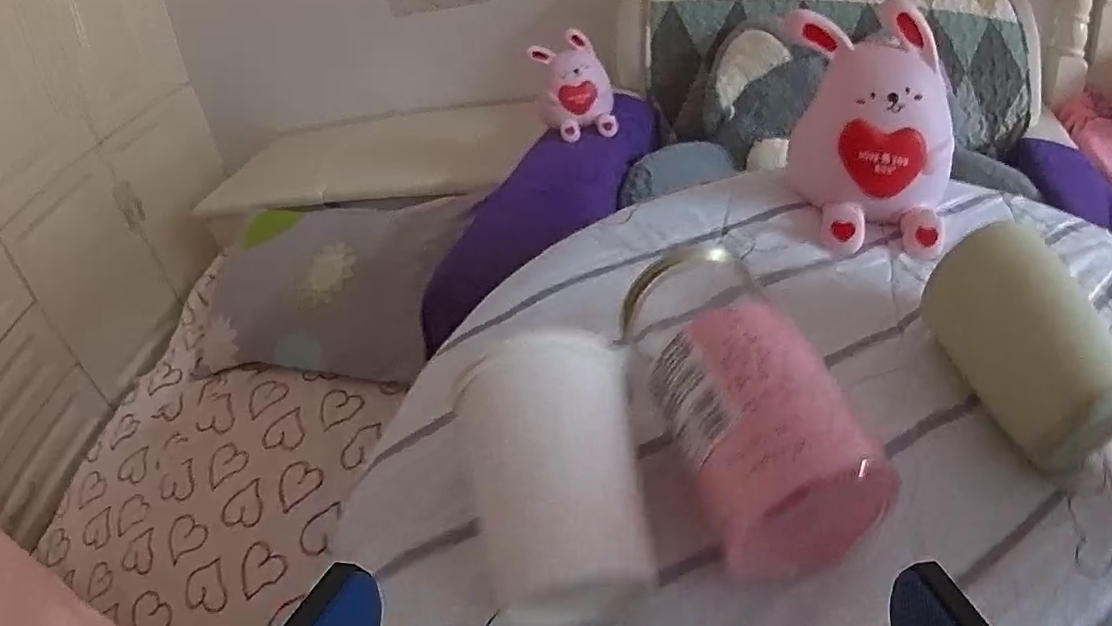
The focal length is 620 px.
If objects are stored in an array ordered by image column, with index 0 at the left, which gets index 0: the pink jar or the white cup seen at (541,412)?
the white cup
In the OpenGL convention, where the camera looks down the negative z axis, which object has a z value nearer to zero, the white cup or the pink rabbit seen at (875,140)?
the white cup
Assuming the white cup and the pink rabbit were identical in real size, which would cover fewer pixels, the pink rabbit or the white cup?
the pink rabbit
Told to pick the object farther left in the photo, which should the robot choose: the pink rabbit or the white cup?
the white cup
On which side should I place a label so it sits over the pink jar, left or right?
right
